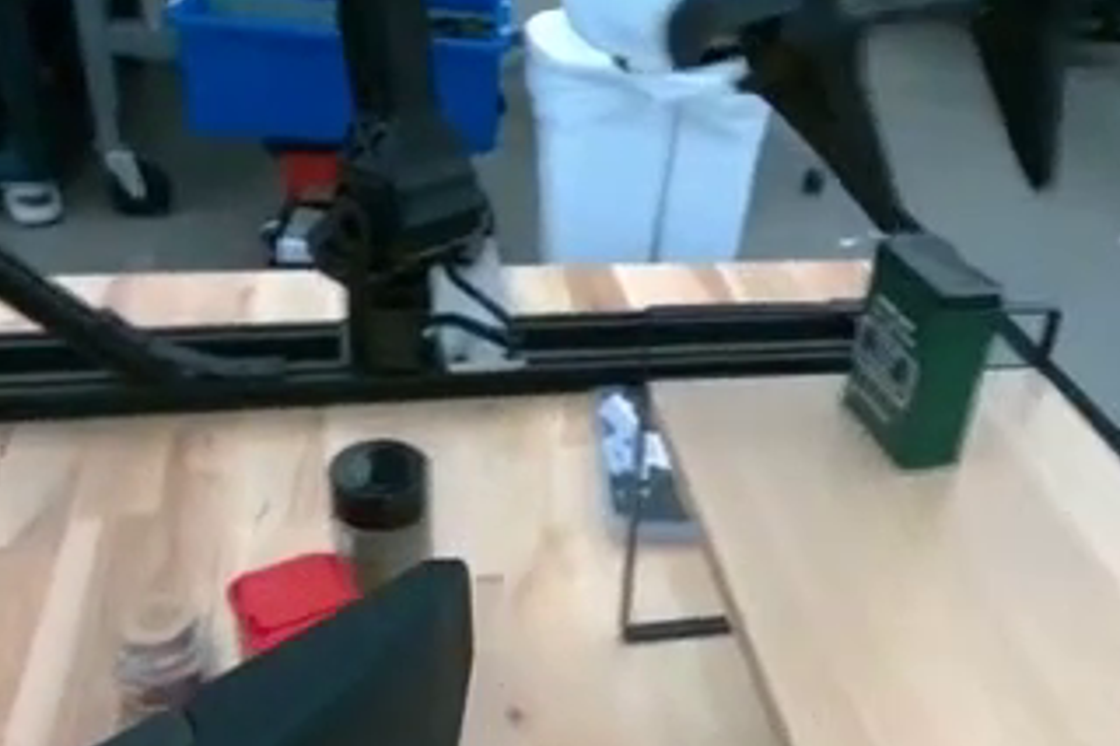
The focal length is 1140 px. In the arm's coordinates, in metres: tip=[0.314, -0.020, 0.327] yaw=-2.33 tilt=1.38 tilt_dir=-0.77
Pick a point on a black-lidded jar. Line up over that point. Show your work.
Black-lidded jar: pixel (376, 471)
Where the gripper would land: below the picture
Gap right in the picture: about -0.139 m
Gap up in the picture: about 0.329 m
Picture right, in the arm's axes = (cos(yaw), sin(yaw)) = (cos(-2.33), sin(-2.33)) = (-0.688, -0.725)
Picture up, in the arm's axes = (-sin(yaw), cos(yaw)) = (0.725, -0.688)
Move = gap right * picture right + gap up * picture up = -0.139 * (-0.688, -0.725) + 0.329 * (0.725, -0.688) = (0.334, -0.126) m
Target = tip + move = (0.314, -0.020) + (0.334, -0.126) = (0.648, -0.146) m
Length of the move = sqrt(0.334^2 + (-0.126)^2) = 0.357 m
Lined up already (within 0.02 m)? 0.357 >= 0.02, so no
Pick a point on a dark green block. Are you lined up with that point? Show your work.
Dark green block: pixel (936, 299)
Where the gripper would land: below the picture
Gap right in the picture: about 0.085 m
Gap up in the picture: about 0.310 m
Picture right, in the arm's axes = (cos(yaw), sin(yaw)) = (cos(-2.33), sin(-2.33)) = (-0.688, -0.725)
Picture up, in the arm's axes = (-sin(yaw), cos(yaw)) = (0.725, -0.688)
Move = gap right * picture right + gap up * picture up = 0.085 * (-0.688, -0.725) + 0.310 * (0.725, -0.688) = (0.166, -0.275) m
Target = tip + move = (0.314, -0.020) + (0.166, -0.275) = (0.480, -0.295) m
Length of the move = sqrt(0.166^2 + (-0.275)^2) = 0.321 m
Lined up (within 0.02 m)? 0.321 >= 0.02, so no
